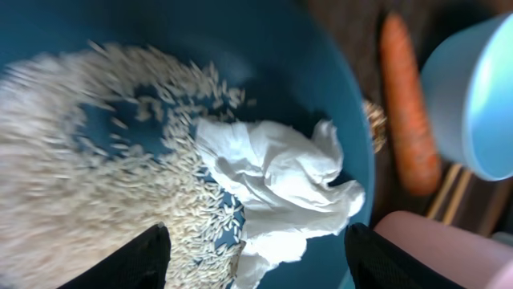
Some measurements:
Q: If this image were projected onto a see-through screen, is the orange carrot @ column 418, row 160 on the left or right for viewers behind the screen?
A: left
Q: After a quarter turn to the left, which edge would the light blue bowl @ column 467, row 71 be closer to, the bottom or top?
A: top
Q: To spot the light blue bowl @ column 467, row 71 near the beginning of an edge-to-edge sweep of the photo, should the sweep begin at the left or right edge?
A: right
